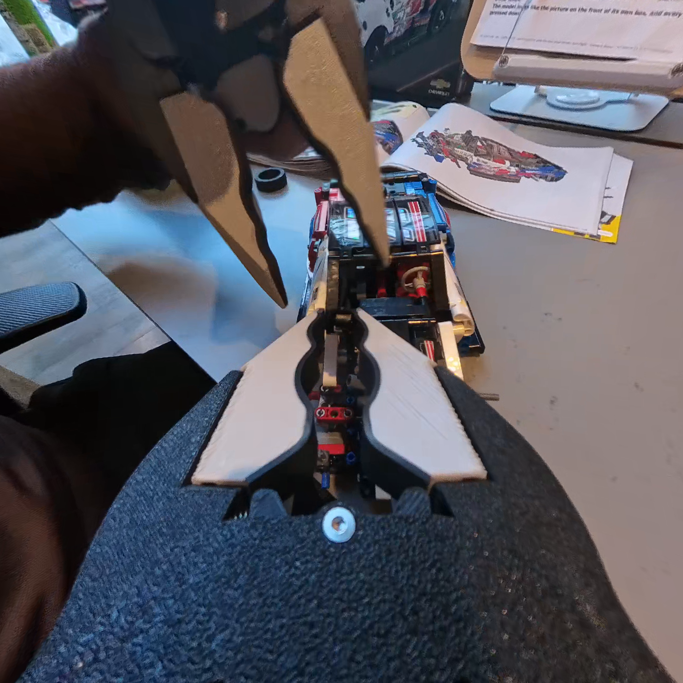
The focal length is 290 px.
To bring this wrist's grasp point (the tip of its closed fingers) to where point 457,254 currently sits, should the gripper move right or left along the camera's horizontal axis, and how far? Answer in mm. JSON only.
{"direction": "right", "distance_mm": 115}

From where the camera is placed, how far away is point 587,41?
0.36m

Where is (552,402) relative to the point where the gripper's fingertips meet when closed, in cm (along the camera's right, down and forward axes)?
(13.9, 5.4, 3.5)

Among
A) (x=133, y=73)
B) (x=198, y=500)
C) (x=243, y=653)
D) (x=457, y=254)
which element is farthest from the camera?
(x=457, y=254)

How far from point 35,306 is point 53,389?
3.96 inches

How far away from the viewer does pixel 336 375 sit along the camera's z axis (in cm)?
17.0

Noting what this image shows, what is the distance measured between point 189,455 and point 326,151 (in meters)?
0.14

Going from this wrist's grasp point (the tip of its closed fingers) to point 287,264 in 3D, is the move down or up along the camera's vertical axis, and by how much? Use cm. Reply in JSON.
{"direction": "up", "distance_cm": 6.6}

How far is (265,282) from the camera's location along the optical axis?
15.0 cm

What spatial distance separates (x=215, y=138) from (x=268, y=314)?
0.479ft

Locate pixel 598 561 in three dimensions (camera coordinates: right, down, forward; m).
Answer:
(0.046, 0.039, 0.051)

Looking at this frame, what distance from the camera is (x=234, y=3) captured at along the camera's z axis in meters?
0.11

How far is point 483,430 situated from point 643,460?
0.551ft

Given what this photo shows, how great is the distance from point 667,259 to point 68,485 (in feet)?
1.77

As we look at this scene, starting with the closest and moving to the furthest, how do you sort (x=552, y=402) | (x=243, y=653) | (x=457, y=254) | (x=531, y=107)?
(x=243, y=653)
(x=552, y=402)
(x=457, y=254)
(x=531, y=107)

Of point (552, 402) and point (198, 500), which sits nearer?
point (198, 500)

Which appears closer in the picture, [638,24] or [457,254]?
[457,254]

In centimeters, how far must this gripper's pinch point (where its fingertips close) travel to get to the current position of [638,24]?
52.7

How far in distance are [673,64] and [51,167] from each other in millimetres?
636

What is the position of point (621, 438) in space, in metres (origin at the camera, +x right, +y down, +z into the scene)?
(0.168, 0.058, 0.172)

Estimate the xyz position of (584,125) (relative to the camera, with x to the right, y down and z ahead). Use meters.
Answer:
(0.361, -0.321, 0.425)

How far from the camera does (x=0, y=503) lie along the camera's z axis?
0.607 ft

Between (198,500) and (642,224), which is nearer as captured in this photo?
(198,500)

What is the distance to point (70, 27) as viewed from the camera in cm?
65.2

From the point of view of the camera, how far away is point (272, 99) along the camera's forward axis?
14.2 cm

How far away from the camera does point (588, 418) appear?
0.591 feet

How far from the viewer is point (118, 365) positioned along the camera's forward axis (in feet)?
1.17
